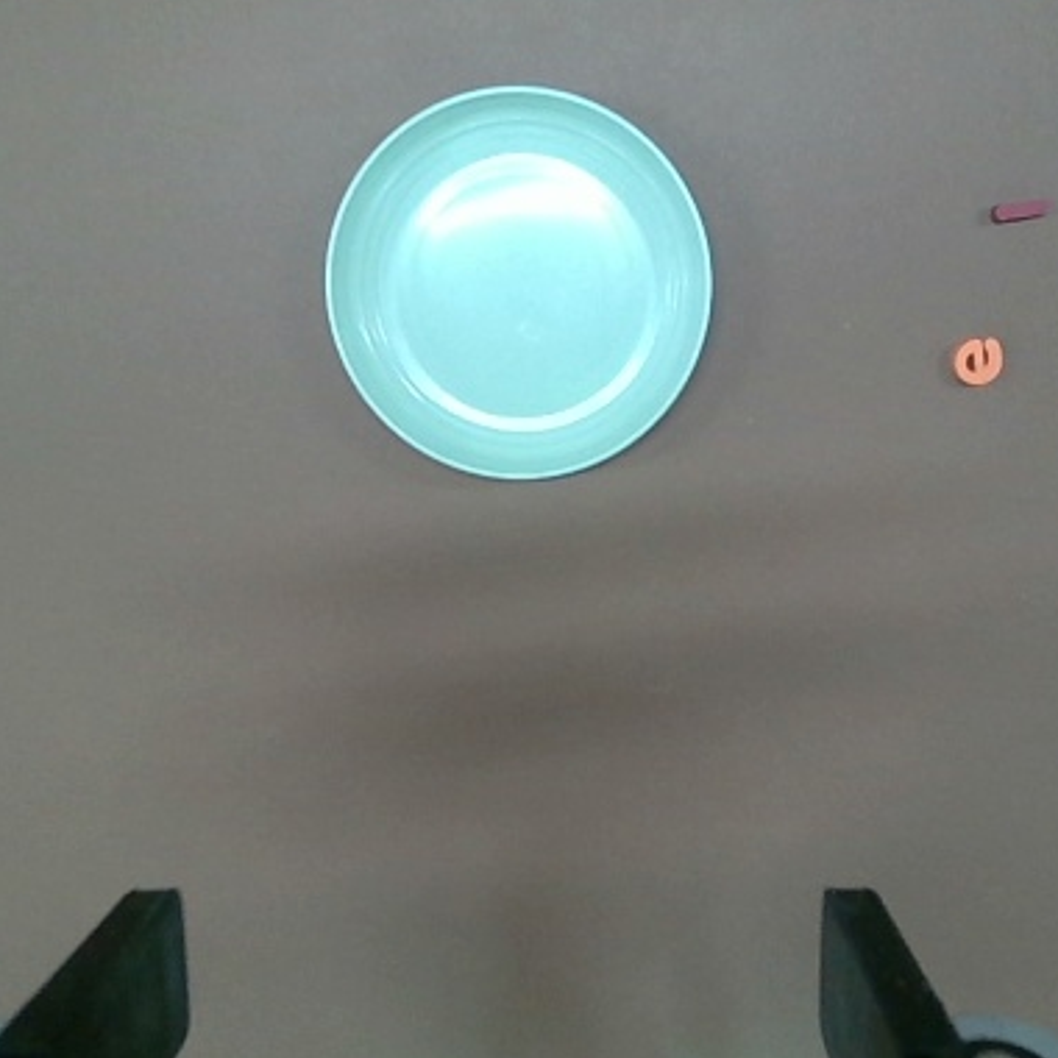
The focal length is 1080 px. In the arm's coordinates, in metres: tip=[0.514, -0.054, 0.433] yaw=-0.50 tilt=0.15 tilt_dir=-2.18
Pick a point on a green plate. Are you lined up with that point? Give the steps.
Green plate: pixel (519, 282)
Going straight down, the gripper lands at: (567, 433)
Error right in the image ≈ -0.025 m
Error up in the image ≈ 0.079 m
Image right, in the arm's axes = (cos(yaw), sin(yaw)) = (cos(-0.50), sin(-0.50)) = (0.878, -0.479)
Image up, in the arm's axes = (-sin(yaw), cos(yaw)) = (0.479, 0.878)
Move = error right × image right + error up × image up = -0.025 × (0.878, -0.479) + 0.079 × (0.479, 0.878) = (0.016, 0.081) m
Goal = tip + move = (0.514, -0.054) + (0.016, 0.081) = (0.530, 0.027) m
Length of the move = √(0.016² + 0.081²) = 0.083 m
Lined up (within 0.02 m)? 0.083 ≥ 0.02, so no
